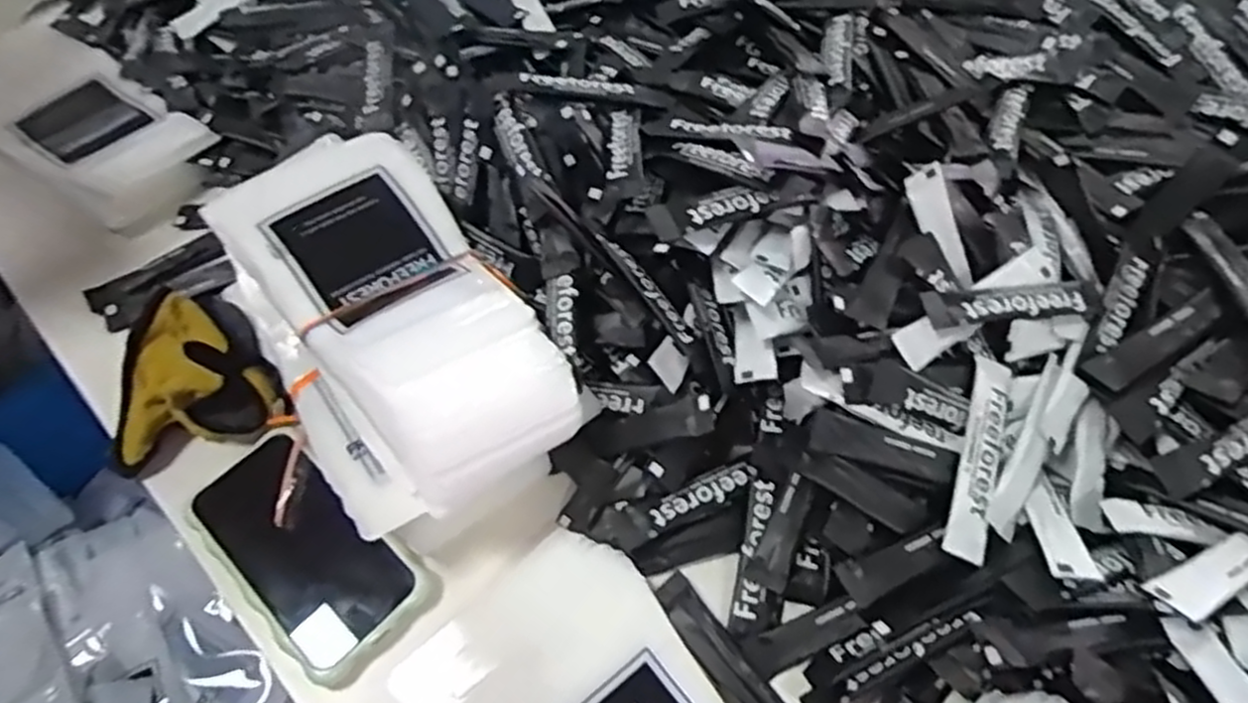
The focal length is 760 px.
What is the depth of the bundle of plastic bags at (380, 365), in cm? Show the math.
Opposite edges: (257, 176), (481, 518)
Real size ≈ 25.7 cm
Apparent size = sqrt((481 - 257)^2 + (518 - 176)^2) = 409 px
Distance from the camera = focal length * real size / apparent size = 760 * 25.7 / 409 = 47.8 cm
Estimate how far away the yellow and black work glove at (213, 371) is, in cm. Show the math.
Opposite edges: (150, 298), (149, 461)
Real size ≈ 10.7 cm
Apparent size = sqrt((150 - 149)^2 + (461 - 298)^2) = 163 px
Distance from the camera = focal length * real size / apparent size = 760 * 10.7 / 163 = 49.9 cm
